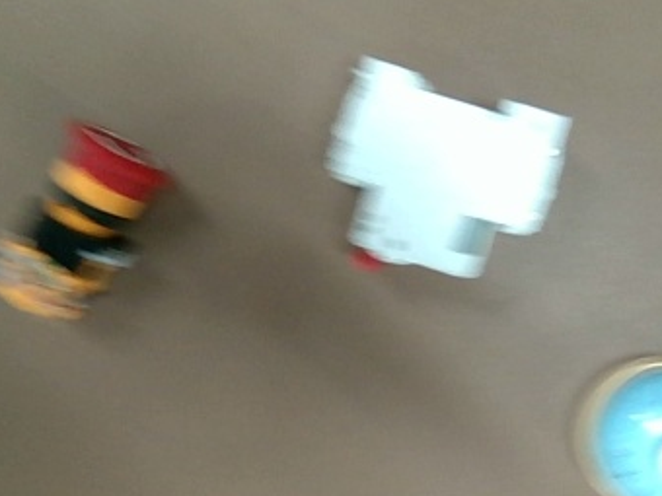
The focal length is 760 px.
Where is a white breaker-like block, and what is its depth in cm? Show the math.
Pixel: (450, 172)
Edges: (413, 262), (461, 104)
Size in the image = sqrt((461 - 413)^2 + (262 - 104)^2) = 165 px
Physical size: about 5.9 cm
Depth = focal length * physical size / size in the image = 760 * 5.9 / 165 = 27.2 cm
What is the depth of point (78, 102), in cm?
31.5
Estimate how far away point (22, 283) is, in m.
0.301
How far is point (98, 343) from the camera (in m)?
0.332
